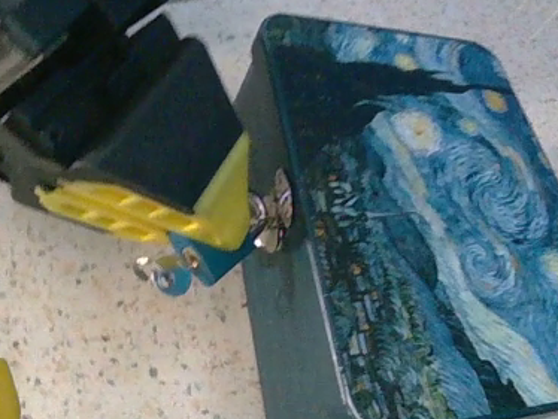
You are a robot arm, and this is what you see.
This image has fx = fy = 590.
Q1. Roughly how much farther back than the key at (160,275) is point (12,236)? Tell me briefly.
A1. Close to 50mm.

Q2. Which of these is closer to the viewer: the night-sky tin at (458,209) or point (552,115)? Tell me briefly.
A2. Closer: the night-sky tin at (458,209)

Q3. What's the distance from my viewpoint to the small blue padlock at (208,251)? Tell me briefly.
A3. Around 200mm.

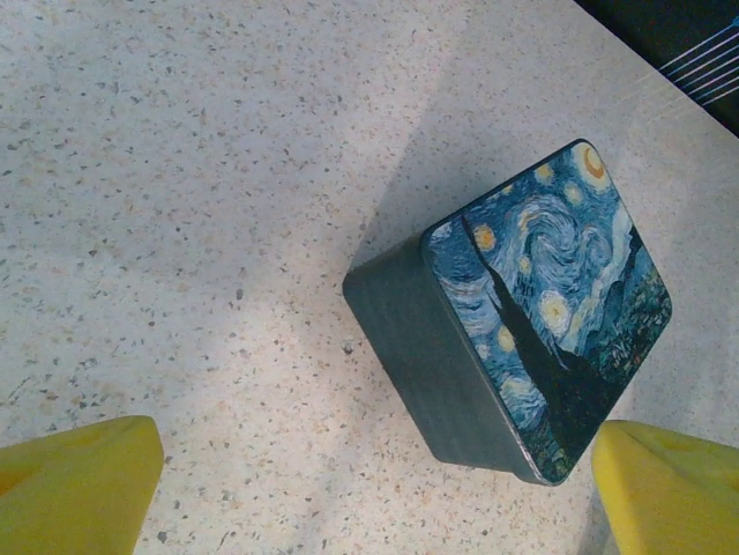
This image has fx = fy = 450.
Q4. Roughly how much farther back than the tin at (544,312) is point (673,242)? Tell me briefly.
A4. Close to 257mm.

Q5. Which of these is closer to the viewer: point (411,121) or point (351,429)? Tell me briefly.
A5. Closer: point (351,429)

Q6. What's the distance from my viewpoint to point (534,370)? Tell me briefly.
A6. Around 205mm.

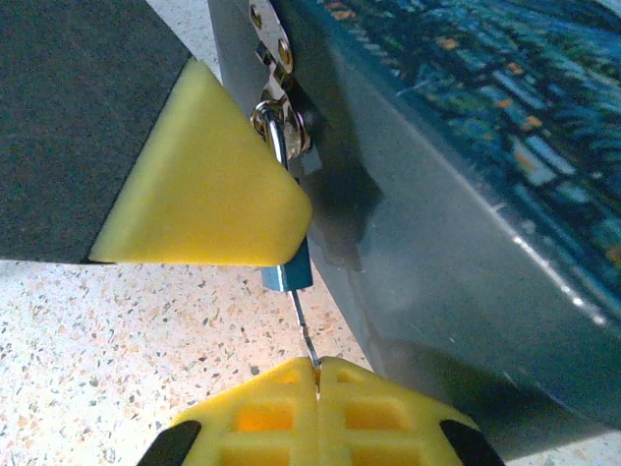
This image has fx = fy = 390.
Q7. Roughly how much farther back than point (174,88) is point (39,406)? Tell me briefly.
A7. Close to 98mm.

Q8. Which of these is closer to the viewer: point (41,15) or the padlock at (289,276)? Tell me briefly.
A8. Closer: point (41,15)

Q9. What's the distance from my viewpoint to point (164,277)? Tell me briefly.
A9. Around 176mm.

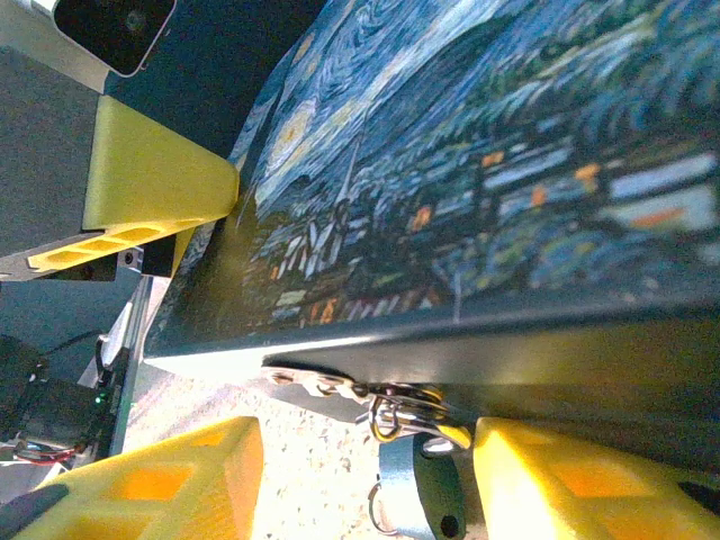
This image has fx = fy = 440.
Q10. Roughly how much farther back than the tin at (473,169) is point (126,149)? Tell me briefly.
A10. Close to 63mm.

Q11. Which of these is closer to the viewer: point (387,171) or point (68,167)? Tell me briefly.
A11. Closer: point (387,171)

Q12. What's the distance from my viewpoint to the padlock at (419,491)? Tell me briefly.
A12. Around 104mm.

